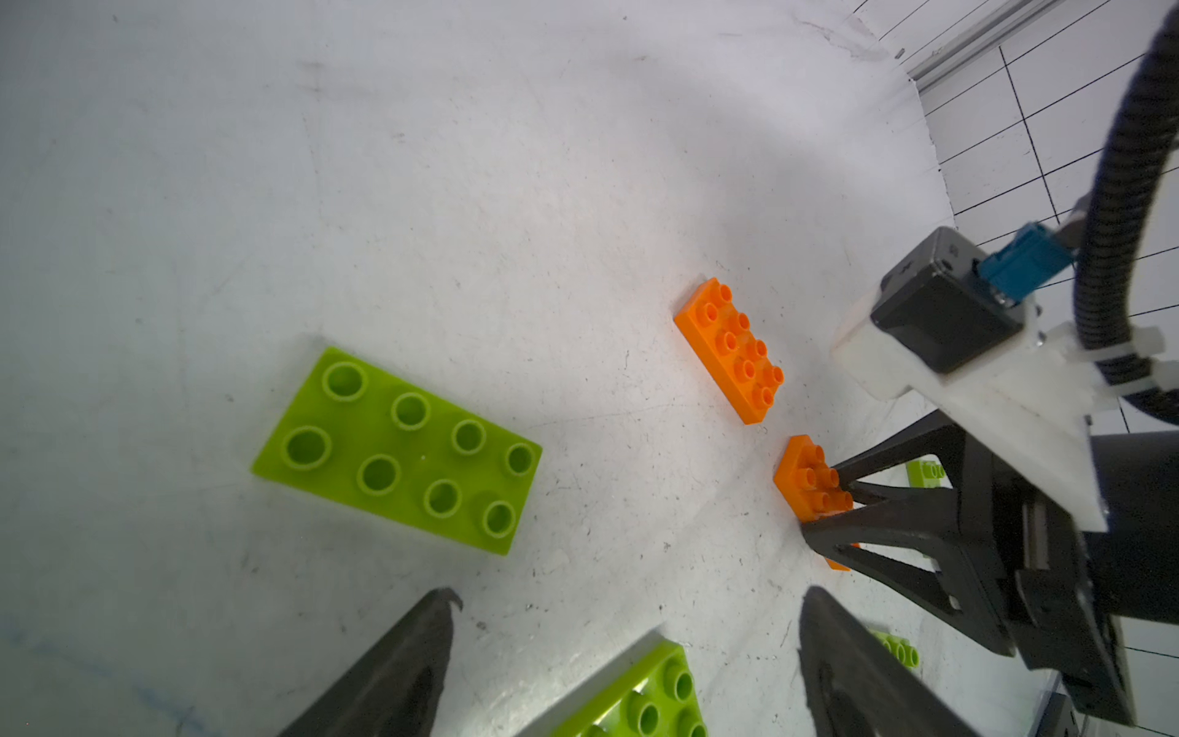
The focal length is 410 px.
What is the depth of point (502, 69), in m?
0.16
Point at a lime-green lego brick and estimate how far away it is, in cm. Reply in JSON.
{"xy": [493, 482], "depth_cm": 11.7}
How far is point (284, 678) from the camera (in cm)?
9.1
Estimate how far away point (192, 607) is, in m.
0.09
